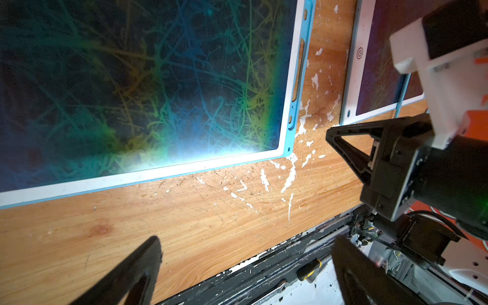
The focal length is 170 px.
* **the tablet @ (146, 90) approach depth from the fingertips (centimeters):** 7.1
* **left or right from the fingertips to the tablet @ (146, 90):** left
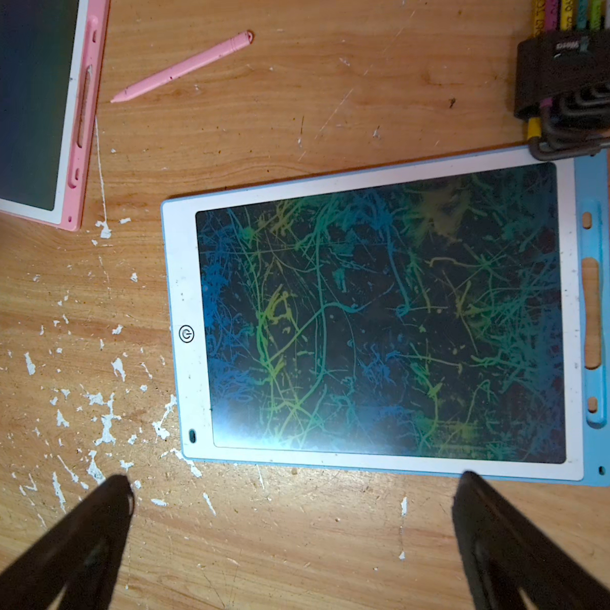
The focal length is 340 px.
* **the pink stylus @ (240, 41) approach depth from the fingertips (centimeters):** 22.7
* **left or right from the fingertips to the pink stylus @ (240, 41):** left
